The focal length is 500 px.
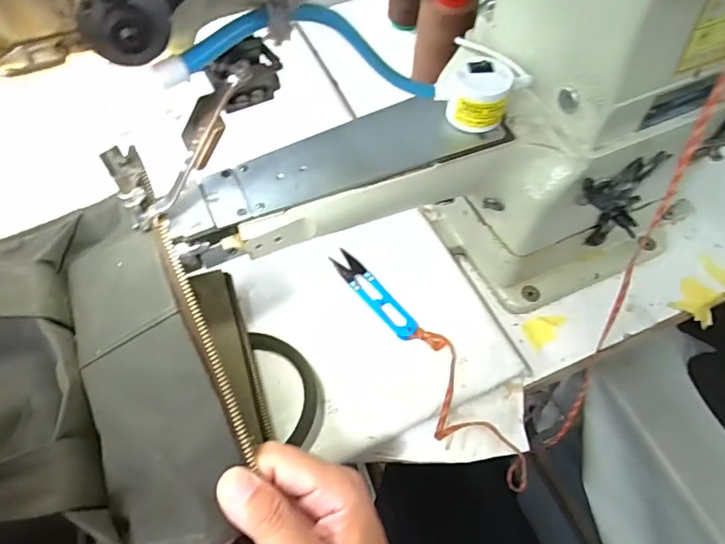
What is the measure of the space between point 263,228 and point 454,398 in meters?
0.190

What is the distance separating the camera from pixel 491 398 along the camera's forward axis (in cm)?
39.0

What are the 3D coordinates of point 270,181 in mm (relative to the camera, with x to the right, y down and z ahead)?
(-56, -55, 303)

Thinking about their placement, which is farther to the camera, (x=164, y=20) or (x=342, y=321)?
(x=342, y=321)

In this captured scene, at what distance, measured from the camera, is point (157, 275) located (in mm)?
269

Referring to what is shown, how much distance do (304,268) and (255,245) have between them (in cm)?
12.6

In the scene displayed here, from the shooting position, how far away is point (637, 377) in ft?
1.966

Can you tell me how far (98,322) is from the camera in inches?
11.04

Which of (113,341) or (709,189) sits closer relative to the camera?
(113,341)

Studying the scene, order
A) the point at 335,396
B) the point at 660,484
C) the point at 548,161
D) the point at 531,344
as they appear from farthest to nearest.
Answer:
1. the point at 660,484
2. the point at 531,344
3. the point at 335,396
4. the point at 548,161

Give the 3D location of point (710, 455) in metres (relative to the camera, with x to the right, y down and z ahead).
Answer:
(0.371, 0.196, 0.546)

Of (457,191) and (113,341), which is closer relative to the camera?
(113,341)

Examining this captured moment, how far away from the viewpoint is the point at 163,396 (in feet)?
0.865

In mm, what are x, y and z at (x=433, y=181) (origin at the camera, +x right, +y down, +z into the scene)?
(46, -59, 325)

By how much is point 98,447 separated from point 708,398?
24.34 inches

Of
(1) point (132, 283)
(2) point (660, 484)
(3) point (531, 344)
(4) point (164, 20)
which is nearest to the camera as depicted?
(4) point (164, 20)

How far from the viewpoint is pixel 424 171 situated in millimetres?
313

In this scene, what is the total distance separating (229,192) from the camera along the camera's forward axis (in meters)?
0.297

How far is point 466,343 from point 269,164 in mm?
200

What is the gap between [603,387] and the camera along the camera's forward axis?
606 millimetres

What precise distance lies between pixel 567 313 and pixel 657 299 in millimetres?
79

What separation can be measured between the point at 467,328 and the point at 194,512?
23.4 cm

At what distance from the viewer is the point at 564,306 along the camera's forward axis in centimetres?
43.2
